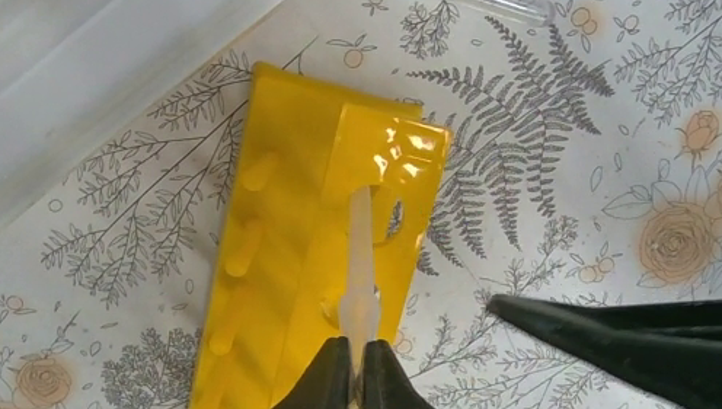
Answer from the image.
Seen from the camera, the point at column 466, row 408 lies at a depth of 33.1 centimeters.
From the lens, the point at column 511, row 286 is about 31.9 centimeters away.
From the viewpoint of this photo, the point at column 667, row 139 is 30.9 centimeters away.
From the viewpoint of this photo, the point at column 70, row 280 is 30.6 centimeters away.
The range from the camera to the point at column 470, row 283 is 31.8 centimeters.
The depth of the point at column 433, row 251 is 31.3 centimeters.
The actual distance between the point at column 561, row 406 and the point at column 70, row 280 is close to 26.5 centimeters.
